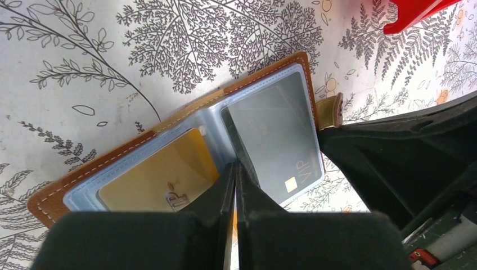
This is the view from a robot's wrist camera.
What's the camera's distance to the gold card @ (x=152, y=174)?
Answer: about 0.119 m
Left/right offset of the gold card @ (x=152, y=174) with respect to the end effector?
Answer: 0.041 m to the left
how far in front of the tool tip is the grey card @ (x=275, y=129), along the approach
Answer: about 0.018 m
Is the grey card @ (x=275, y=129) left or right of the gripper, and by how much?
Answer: 0.024 m to the right
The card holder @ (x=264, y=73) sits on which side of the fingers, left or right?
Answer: right
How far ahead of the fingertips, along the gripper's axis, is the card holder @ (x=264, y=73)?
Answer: about 0.037 m
